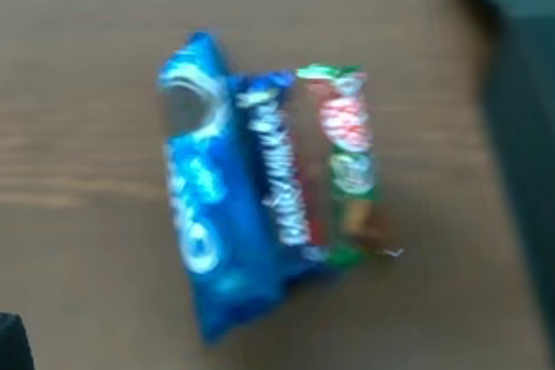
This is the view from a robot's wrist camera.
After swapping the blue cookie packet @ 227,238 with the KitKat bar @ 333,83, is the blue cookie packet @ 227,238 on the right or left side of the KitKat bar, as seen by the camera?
right
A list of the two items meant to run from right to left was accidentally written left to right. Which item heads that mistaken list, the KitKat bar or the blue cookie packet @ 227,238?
the blue cookie packet
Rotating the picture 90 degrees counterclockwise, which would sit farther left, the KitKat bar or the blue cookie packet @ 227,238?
the KitKat bar
